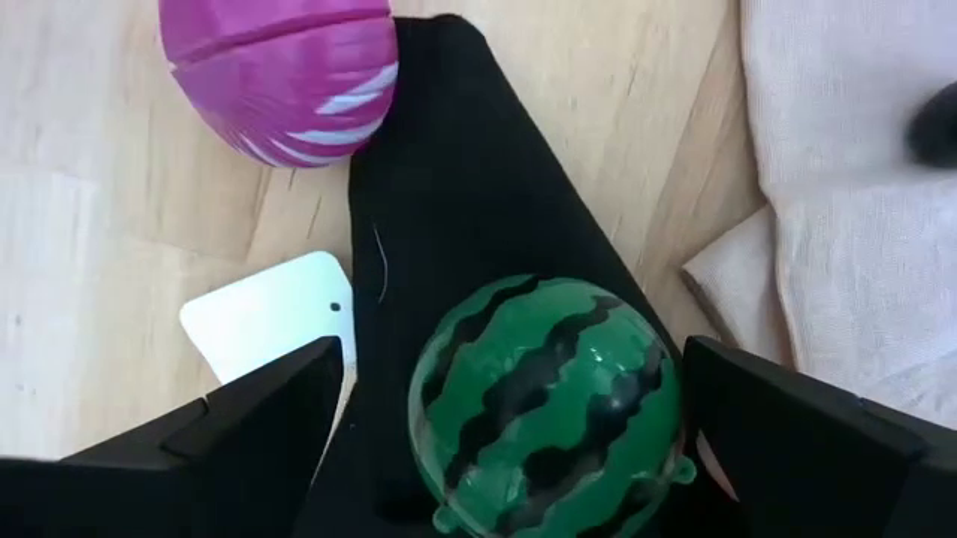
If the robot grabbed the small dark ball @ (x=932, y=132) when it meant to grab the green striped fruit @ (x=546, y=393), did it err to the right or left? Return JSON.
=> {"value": "right"}
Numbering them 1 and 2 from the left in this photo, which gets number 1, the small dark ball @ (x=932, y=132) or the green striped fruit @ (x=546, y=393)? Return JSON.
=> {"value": "the green striped fruit"}
